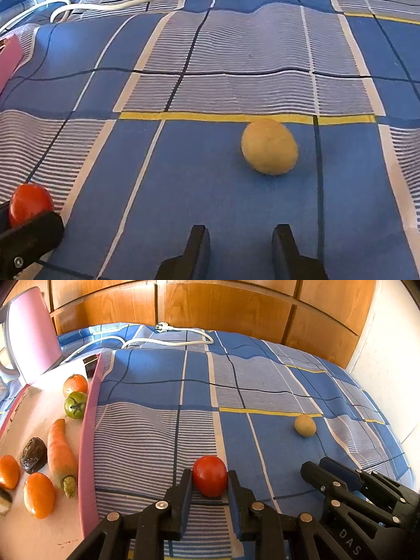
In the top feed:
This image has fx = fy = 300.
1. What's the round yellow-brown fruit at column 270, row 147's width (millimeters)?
30 millimeters.
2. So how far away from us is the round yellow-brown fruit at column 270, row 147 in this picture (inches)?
5.4 inches.
